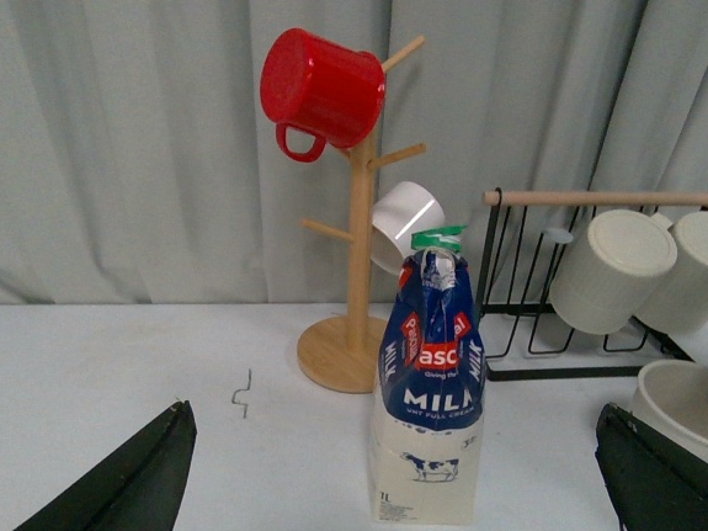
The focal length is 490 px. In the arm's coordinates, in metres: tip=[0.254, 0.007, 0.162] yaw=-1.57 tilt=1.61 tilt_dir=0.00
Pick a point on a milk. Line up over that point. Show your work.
Milk: at (427, 394)
Going straight down, the gripper lands: below the image
Offset right in the image ≈ 0.045 m
Offset up in the image ≈ 0.143 m
Image right, in the arm's axes = (cos(yaw), sin(yaw)) = (cos(-1.57), sin(-1.57)) = (0.001, -1.000)
Image up, in the arm's axes = (-sin(yaw), cos(yaw)) = (1.000, 0.001)
Move = offset right × image right + offset up × image up = 0.045 × (0.001, -1.000) + 0.143 × (1.000, 0.001) = (0.143, -0.045) m
Target = tip + move = (0.254, 0.007) + (0.143, -0.045) = (0.397, -0.038) m
Length of the move = √(0.143² + (-0.045)²) = 0.150 m
Already lined up (within 0.02 m)? 0.150 ≥ 0.02, so no
